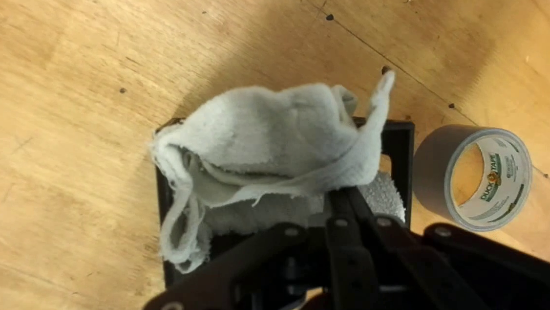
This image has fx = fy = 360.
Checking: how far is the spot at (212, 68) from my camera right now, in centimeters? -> 29.0 centimeters
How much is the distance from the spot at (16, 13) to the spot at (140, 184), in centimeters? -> 14.8 centimeters
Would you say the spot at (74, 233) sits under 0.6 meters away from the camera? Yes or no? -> yes
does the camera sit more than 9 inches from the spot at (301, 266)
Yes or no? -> no
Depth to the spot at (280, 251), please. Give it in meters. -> 0.107 meters
